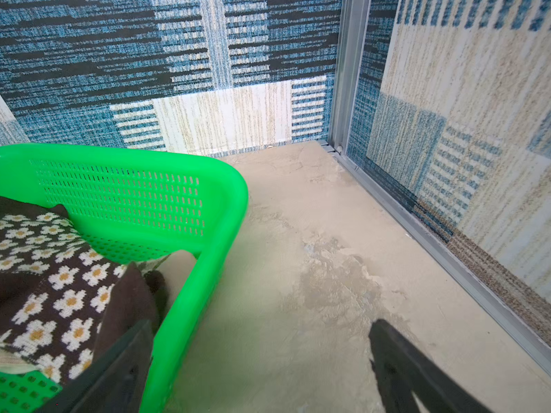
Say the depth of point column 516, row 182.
about 22.1 centimeters

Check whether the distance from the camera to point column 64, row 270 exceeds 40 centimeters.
no

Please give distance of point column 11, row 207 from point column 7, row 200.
about 1.1 centimeters

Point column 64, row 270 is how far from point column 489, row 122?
about 39.9 centimeters

